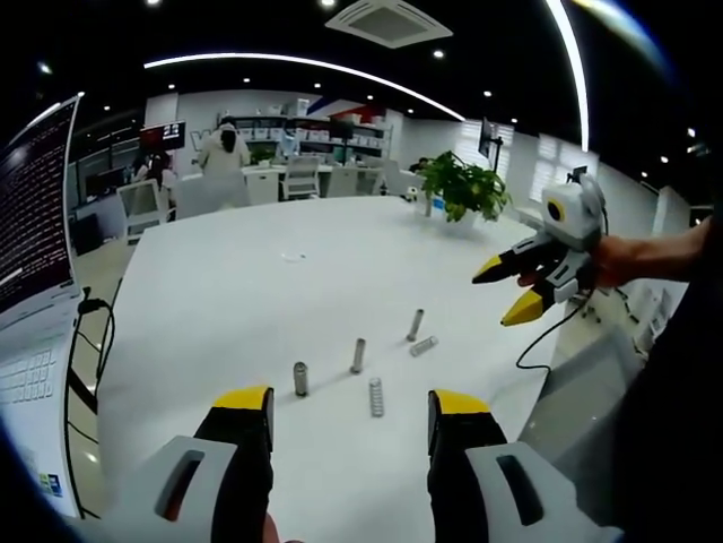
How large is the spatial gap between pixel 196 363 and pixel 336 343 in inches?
8.54

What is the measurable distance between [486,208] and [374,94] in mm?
6385

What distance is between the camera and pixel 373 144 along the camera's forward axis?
5.849 m

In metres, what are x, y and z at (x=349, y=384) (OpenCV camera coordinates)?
(-0.009, 0.133, 0.293)

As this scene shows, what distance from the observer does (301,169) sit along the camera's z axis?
111.71 inches

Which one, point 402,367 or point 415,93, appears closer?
point 402,367

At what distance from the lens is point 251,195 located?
2604 millimetres

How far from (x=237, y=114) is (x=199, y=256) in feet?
18.509

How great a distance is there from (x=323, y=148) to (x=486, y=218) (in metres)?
4.937

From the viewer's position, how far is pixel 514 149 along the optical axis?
4.141 meters

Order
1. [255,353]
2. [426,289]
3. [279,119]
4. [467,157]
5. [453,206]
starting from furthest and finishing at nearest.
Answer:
[467,157], [279,119], [453,206], [426,289], [255,353]

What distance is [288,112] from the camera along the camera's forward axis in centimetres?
459.4

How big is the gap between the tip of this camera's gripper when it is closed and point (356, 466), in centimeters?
15.6

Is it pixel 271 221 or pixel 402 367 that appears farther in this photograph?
pixel 271 221

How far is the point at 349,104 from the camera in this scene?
5.134 meters

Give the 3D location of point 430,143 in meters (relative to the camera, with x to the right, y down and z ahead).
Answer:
(2.169, -4.042, 5.851)

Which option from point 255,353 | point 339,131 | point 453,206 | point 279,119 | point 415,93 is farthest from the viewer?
point 279,119

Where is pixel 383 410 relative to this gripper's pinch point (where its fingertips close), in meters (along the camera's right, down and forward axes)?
(0.030, 0.097, 0.146)

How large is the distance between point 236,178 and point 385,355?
1291mm

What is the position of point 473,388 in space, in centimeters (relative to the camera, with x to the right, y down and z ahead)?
(17.2, 15.5, 29.4)

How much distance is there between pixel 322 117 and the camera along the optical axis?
4.818 metres

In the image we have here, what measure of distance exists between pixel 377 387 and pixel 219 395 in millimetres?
207

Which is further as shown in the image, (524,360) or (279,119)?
(279,119)

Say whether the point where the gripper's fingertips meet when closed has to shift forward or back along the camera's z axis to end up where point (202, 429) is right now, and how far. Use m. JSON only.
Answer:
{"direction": "back", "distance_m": 0.059}

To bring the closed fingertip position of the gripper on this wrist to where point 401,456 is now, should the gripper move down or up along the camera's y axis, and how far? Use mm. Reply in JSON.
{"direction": "down", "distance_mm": 133}

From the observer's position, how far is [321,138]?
5.035 metres

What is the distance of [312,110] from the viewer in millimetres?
4826
